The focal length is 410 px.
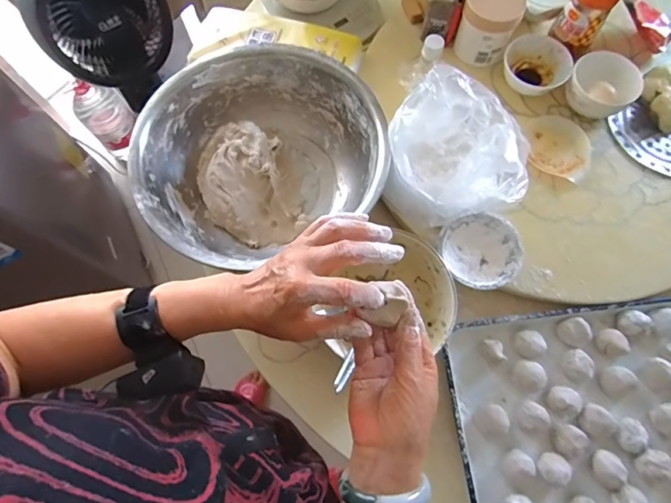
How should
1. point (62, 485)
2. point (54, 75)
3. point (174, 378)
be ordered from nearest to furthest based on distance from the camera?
point (62, 485) → point (174, 378) → point (54, 75)

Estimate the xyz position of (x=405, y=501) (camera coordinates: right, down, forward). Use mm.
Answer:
(51, 184, 305)

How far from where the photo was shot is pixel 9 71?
148.4 cm

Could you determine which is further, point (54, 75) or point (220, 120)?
point (54, 75)

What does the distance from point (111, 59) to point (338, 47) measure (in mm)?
491

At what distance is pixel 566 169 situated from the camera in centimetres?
69.2

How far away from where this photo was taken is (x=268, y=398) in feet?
4.086

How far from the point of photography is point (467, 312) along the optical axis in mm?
657

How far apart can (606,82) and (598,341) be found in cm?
42.8

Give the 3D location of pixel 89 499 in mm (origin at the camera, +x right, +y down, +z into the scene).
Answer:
(-131, 132, 220)

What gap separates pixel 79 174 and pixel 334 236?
1513mm

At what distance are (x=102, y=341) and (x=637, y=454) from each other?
0.679 m

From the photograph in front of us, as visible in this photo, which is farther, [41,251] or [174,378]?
[41,251]

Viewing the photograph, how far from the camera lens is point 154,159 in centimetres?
64.5

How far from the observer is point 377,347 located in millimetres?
370

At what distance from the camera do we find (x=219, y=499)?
0.924 ft

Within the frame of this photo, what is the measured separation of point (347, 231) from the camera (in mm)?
338

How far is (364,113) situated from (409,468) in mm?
521

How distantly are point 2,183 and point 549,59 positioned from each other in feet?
5.443

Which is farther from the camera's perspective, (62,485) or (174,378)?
(174,378)

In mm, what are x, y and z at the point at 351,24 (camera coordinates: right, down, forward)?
(31, -451, 825)

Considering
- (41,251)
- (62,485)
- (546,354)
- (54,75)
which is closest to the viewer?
(62,485)

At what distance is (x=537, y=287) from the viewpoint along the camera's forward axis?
63.0 centimetres
